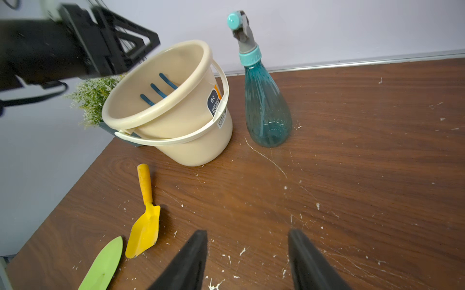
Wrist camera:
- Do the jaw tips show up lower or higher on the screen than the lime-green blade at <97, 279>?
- higher
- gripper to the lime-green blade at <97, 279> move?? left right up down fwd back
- left 27.9 cm / down 26.9 cm / forward 10.8 cm
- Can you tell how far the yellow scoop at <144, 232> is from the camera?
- 33.6 cm
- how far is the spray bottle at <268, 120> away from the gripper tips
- 23.6 cm
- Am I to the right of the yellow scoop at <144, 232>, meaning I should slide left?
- yes
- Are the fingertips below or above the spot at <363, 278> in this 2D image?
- above
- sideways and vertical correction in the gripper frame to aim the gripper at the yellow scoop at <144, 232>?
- left 20.1 cm / down 21.2 cm
